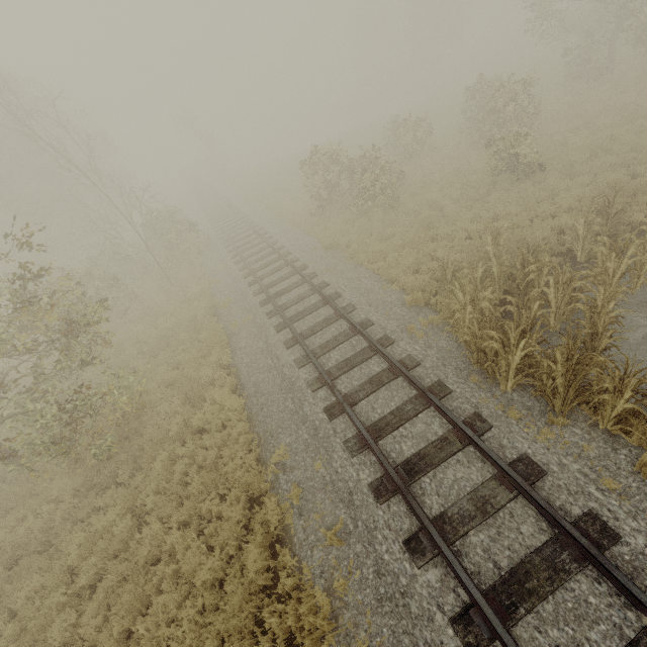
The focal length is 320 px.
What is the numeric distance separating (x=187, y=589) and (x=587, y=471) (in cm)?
723

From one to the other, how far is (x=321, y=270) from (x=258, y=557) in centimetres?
948

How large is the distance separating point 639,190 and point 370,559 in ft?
43.3

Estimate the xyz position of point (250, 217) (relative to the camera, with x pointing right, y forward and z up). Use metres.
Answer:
(-4.92, 21.72, 7.09)

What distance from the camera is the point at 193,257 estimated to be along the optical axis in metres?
19.7

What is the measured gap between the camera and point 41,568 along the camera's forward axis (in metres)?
7.44

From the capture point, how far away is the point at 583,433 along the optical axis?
5.49m

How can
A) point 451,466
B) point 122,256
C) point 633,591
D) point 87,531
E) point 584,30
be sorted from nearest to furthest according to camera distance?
1. point 633,591
2. point 451,466
3. point 87,531
4. point 122,256
5. point 584,30

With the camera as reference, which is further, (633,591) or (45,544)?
(45,544)

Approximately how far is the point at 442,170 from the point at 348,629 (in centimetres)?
1881

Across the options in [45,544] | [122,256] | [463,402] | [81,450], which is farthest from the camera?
[122,256]

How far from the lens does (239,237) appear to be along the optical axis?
770 inches

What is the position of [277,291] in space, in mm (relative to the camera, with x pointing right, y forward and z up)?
(-1783, 12539, 1234)

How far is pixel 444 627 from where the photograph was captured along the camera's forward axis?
4.20 m

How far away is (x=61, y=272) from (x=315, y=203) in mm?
14060

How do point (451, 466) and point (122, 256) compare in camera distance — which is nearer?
point (451, 466)

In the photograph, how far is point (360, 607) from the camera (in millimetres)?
4754

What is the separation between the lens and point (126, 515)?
797 cm

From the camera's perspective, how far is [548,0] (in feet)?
62.5

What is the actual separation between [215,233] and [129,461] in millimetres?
16504

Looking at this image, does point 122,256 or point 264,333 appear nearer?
point 264,333
